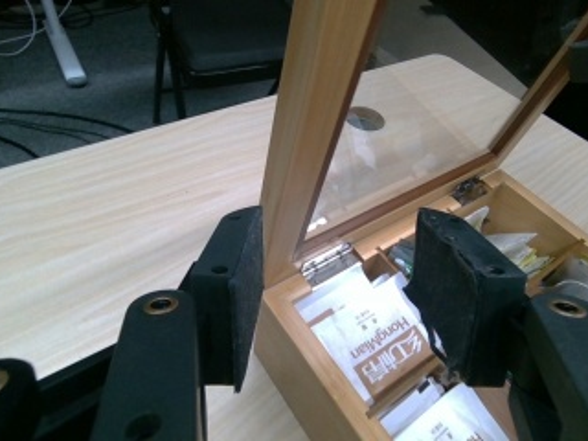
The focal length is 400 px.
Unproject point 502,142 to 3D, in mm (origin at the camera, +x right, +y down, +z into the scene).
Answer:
(152, -57, 285)

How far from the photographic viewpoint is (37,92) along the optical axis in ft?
4.70

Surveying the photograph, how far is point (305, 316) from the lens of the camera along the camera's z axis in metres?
0.22

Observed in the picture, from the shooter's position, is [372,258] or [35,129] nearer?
[372,258]

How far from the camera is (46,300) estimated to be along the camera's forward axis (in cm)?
27.8

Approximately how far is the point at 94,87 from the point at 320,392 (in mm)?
1610

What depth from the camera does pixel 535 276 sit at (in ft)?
0.81

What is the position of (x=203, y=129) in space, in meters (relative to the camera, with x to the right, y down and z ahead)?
(-0.095, -0.096, 0.423)

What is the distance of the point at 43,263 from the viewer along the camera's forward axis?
29.6 cm

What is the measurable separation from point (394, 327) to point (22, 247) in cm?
27.4

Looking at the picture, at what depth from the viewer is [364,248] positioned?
0.804 feet

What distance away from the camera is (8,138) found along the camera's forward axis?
4.148 feet

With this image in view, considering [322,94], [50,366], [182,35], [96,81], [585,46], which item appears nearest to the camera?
[322,94]

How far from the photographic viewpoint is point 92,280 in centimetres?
29.2

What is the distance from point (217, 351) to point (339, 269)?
16.2 centimetres

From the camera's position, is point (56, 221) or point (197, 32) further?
point (197, 32)

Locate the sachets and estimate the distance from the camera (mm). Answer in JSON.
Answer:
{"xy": [375, 346], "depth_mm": 213}

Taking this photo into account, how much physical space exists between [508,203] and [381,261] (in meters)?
0.14
